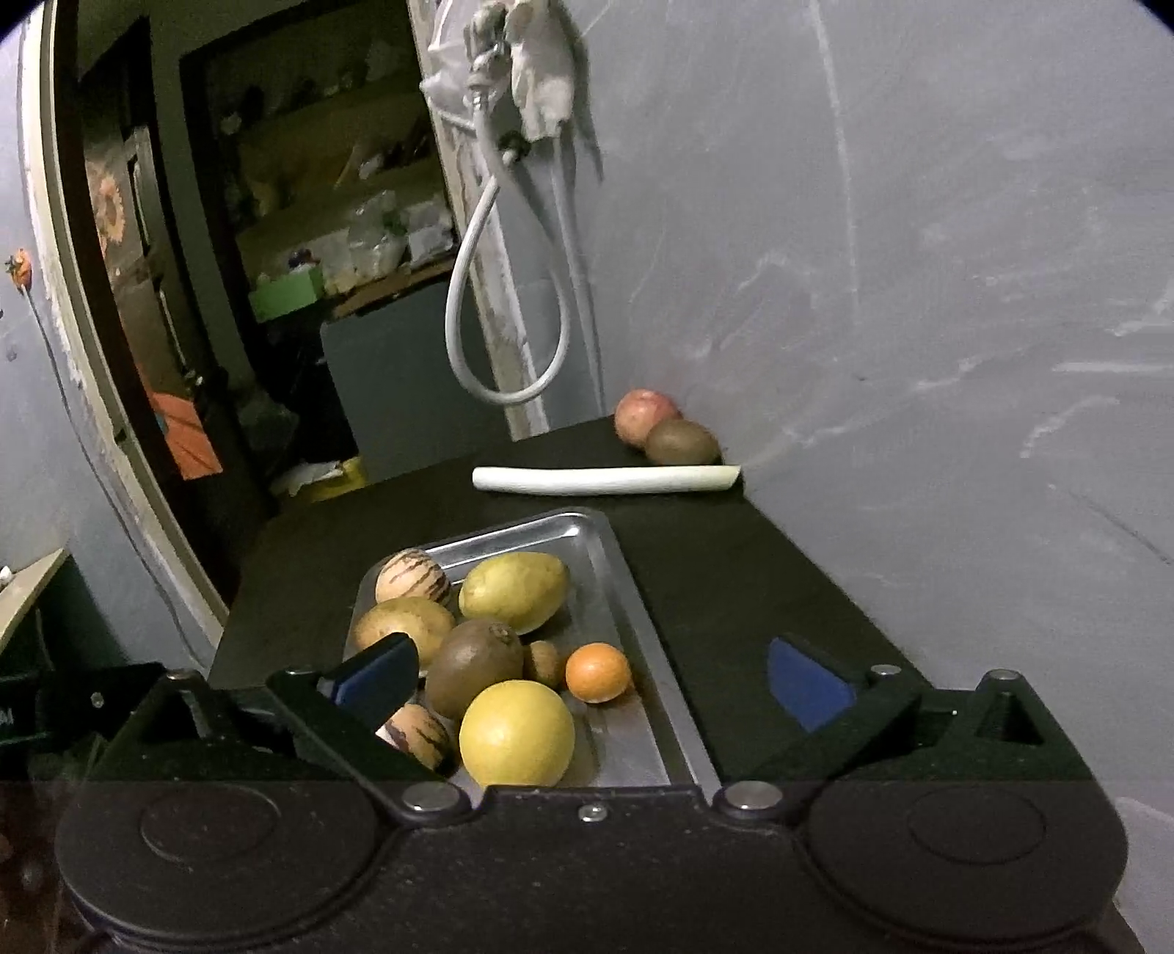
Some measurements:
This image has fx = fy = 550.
(1) Give your best guess for how wide the small round orange is. Use inches. Number only.
Solution: 1.4
(2) Which is closer to where the photo was taken from, the white tube at x=593, y=481 or the small round orange?
Solution: small round orange
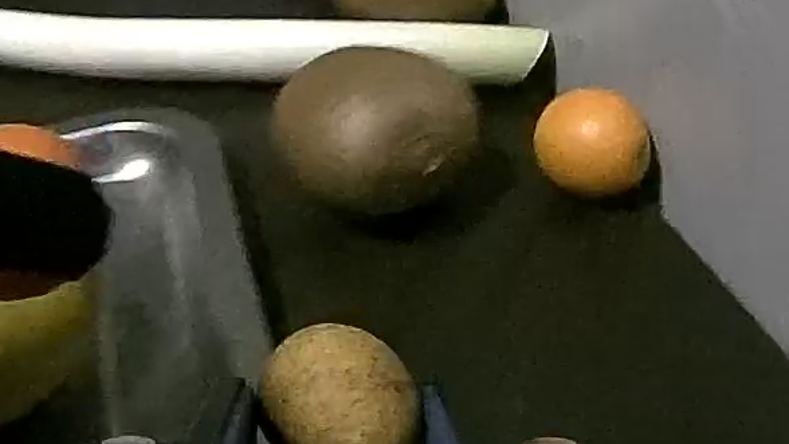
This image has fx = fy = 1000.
(3) Give your best guess for how wide the kiwi at x=376, y=132 is. Use inches. Number only.
Solution: 2.4
(4) Which is closer to where the photo was taken from, the white tube at x=108, y=47 or the small round orange at x=592, y=138?
Solution: small round orange
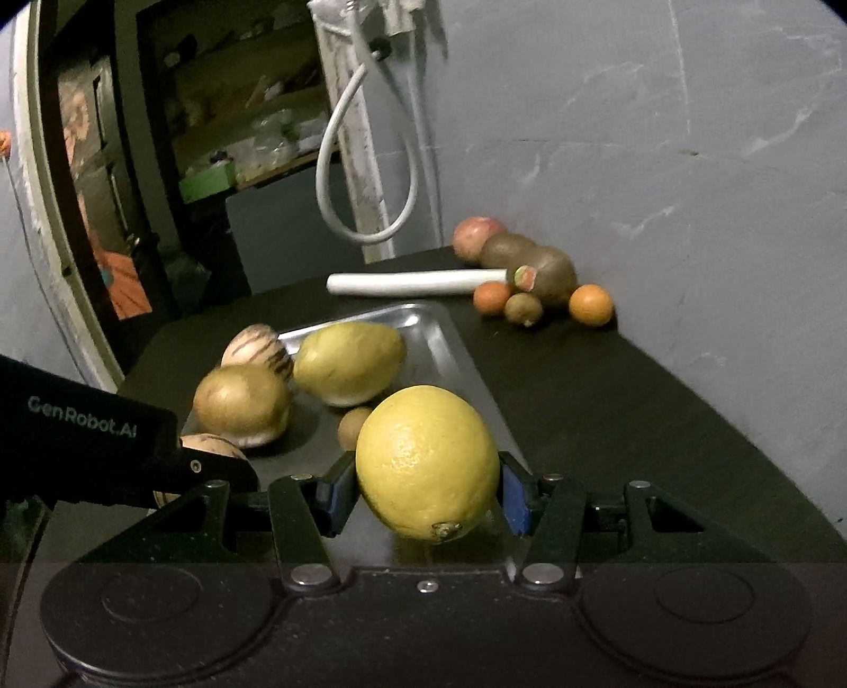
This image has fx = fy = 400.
(5) Give your best guess for how wide the round yellow lemon at x=427, y=467 is. Use inches. Number only.
Solution: 1.9
(6) Which is closer to where the photo was taken from, the white tube at x=439, y=282 or the round yellow lemon at x=427, y=467?
Solution: round yellow lemon
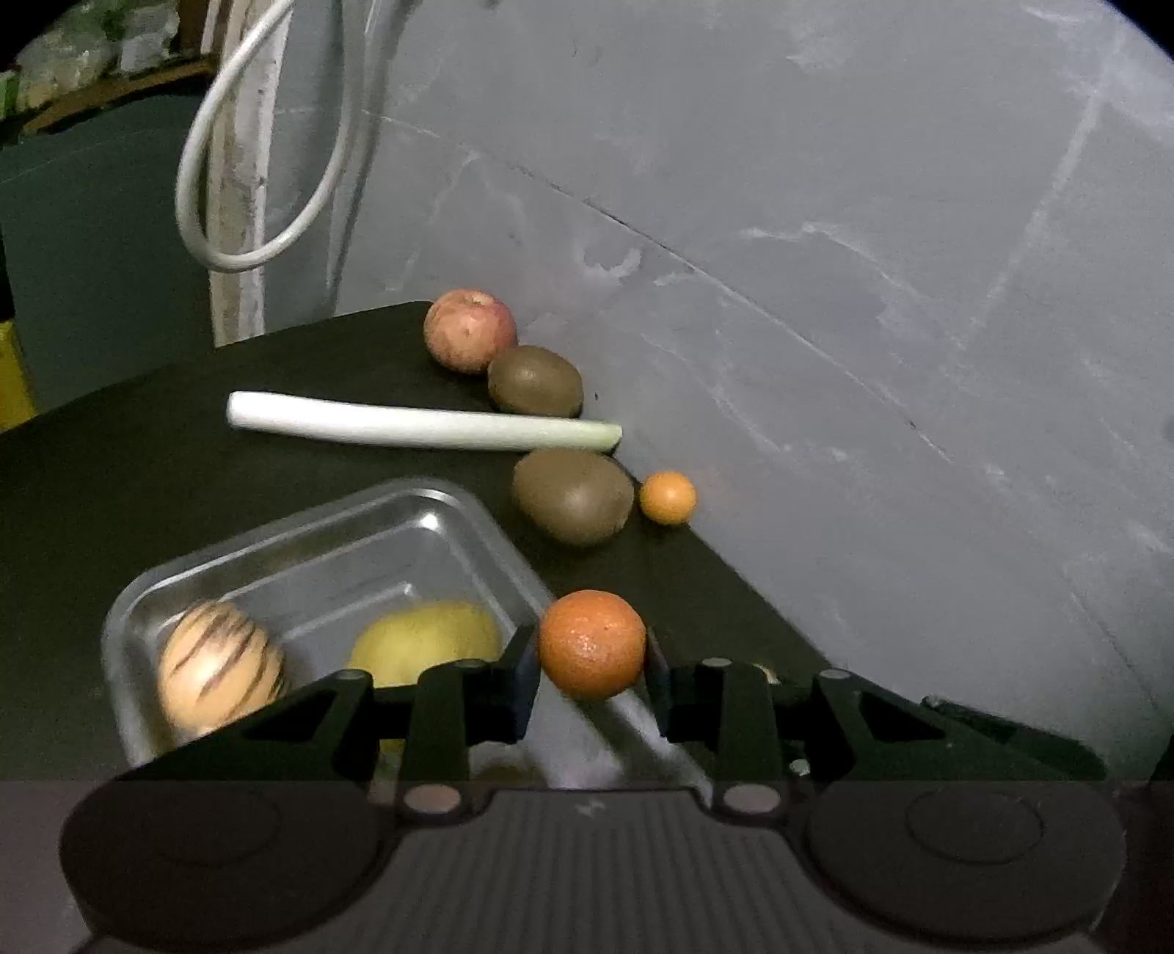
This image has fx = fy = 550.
(7) Give your best guess for how wide the brown kiwi at x=577, y=494 is. Use inches. Number only.
Solution: 2.5
(8) Which is closer to where the photo was taken from, the brown kiwi at x=577, y=494 or the orange at x=588, y=634?
Solution: orange
